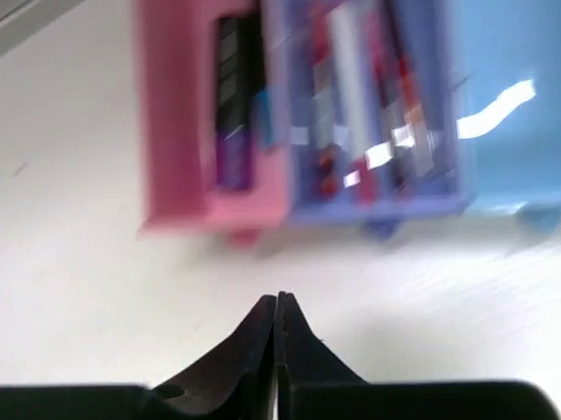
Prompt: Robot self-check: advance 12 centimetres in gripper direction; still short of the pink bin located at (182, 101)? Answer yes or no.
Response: Yes

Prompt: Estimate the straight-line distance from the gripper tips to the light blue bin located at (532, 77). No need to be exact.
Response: Roughly 19 centimetres

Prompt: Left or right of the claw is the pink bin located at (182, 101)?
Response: Left

